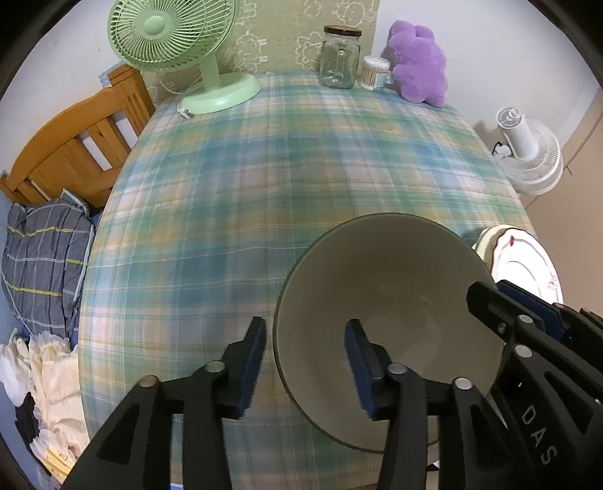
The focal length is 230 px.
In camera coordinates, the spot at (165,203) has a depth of 24.3 centimetres.
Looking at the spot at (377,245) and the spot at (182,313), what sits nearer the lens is the spot at (377,245).
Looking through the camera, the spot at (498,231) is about 18.8 centimetres away.
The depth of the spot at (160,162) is 27.3 centimetres.
